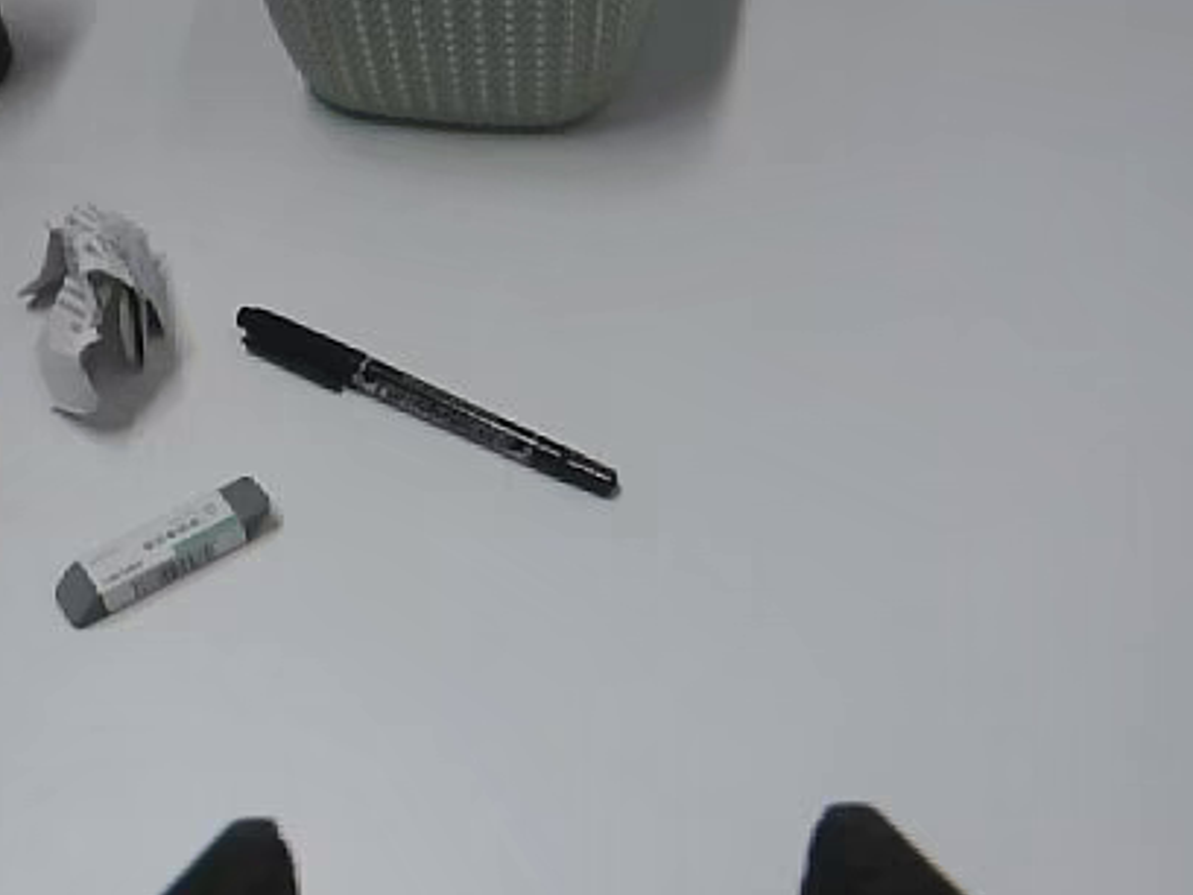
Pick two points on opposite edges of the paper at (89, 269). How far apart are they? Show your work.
Real size ≈ 5.0 cm
Edges: (75, 210), (114, 366)
Size in pixels = √((114 − 75)² + (366 − 210)²) = 161 px
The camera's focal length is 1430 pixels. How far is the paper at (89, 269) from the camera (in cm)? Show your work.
Distance from the camera = focal length × real size / size in pixels = 1430 × 5.0 / 161 = 44.4 cm
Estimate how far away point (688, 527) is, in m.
0.421
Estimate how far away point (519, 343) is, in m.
0.465
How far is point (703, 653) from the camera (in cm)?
39.5
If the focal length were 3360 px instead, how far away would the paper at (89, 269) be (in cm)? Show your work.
Distance from the camera = focal length × real size / size in pixels = 3360 × 5.0 / 161 = 104.3 cm
